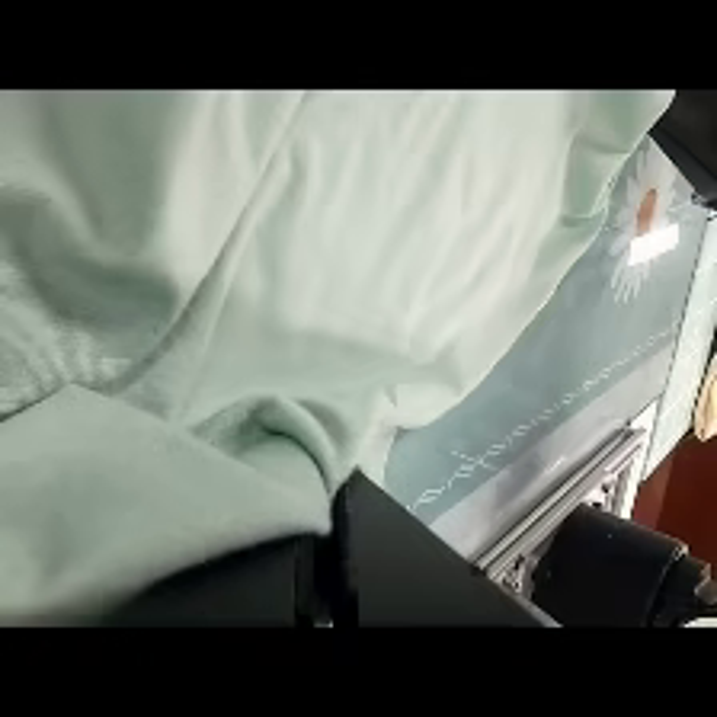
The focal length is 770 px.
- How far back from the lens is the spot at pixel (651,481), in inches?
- 32.0 in.
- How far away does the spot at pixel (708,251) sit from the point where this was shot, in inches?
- 27.5 in.
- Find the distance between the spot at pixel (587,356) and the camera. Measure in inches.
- 20.2 in.
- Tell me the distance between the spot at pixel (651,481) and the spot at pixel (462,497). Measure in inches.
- 19.0 in.
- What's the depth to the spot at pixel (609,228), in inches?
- 18.7 in.
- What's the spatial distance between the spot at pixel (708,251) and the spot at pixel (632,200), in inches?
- 10.0 in.
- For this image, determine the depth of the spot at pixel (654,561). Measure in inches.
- 19.3 in.
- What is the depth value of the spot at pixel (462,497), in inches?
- 16.3 in.
